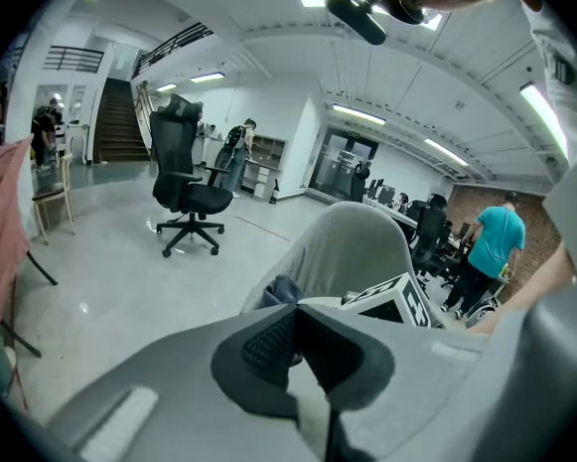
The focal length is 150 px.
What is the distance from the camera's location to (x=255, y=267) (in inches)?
45.81

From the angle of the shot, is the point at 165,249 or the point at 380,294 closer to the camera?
the point at 380,294

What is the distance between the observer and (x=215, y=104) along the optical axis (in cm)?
285.4

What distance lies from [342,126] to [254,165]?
2942 mm

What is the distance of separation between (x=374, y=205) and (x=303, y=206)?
62.16 inches

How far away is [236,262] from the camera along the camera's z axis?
1145 mm

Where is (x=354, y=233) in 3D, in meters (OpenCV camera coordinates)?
(0.161, 0.007, 0.349)

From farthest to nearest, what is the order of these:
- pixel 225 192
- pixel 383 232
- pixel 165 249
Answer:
pixel 225 192 → pixel 165 249 → pixel 383 232

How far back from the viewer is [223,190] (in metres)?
1.277

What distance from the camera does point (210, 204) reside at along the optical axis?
90.7cm

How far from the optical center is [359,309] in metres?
0.108

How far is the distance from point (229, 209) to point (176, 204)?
1.247 m

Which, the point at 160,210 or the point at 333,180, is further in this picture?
the point at 333,180

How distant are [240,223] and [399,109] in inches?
142.82

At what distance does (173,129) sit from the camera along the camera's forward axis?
2.709 ft

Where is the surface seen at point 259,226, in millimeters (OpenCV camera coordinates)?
(-355, -61, 1832)

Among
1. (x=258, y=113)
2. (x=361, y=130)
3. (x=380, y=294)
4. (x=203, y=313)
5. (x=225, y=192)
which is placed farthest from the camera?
(x=361, y=130)

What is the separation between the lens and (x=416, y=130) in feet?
7.178

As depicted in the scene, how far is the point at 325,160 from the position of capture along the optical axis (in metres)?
4.282

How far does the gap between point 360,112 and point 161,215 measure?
12.022 ft

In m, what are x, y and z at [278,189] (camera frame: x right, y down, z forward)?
(-0.195, -0.809, 2.841)

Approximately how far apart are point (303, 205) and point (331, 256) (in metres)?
3.261

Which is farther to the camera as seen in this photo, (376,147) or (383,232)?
(376,147)
